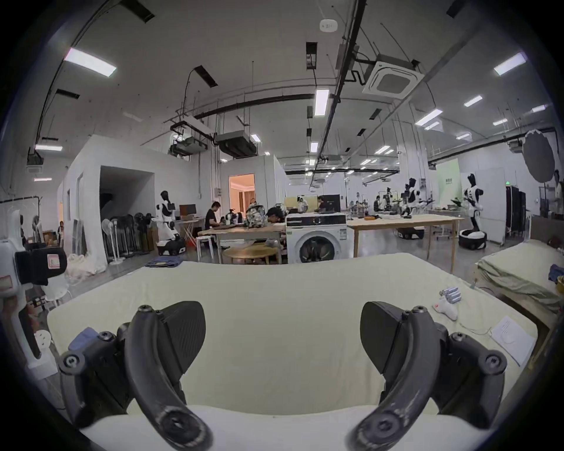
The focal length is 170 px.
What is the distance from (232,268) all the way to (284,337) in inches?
28.36

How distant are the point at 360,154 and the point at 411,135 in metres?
3.121

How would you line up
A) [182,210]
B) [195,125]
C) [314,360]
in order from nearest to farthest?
[314,360] → [195,125] → [182,210]

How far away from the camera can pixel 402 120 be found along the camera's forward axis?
467.2cm

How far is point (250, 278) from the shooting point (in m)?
0.901

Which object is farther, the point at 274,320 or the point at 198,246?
the point at 198,246

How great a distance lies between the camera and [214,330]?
1.508ft

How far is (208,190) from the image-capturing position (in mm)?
5995

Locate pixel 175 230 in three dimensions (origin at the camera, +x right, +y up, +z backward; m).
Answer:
(-2.591, -0.113, -3.529)

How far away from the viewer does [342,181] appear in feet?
25.684

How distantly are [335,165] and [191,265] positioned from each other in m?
8.651

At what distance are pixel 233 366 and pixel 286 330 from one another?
20.9 cm

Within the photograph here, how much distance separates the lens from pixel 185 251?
12.677 ft

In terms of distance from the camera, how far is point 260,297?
68.4 cm

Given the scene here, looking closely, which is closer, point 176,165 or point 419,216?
point 419,216

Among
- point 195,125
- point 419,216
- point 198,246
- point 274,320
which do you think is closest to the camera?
point 274,320

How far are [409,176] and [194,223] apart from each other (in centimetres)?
805.4

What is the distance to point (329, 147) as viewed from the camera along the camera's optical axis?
8253mm

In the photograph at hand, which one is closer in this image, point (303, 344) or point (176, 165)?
point (303, 344)

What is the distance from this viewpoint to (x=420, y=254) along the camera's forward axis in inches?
95.85

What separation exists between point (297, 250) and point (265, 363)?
4.275 feet

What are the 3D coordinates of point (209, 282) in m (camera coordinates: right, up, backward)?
(-0.396, -0.313, -0.826)

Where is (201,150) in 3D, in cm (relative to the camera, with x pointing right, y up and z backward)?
(-313.4, 290.7, -557.7)
